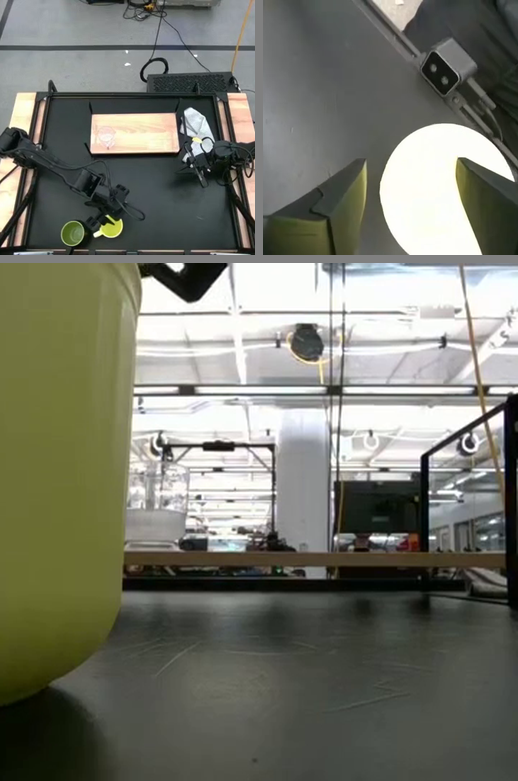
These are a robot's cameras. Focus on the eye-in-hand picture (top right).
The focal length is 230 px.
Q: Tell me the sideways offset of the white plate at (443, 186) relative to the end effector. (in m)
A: Right 0.021 m.
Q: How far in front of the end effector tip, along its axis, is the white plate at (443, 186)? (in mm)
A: About 22 mm.
